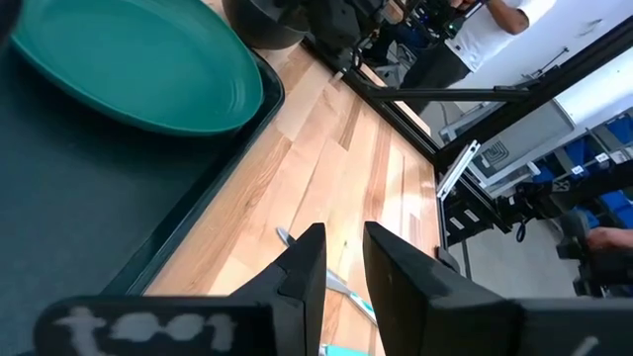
Along the tool's pointing axis, how far past the tip is the teal-handled knife near (334, 283)? Roughly is fine.
204 mm
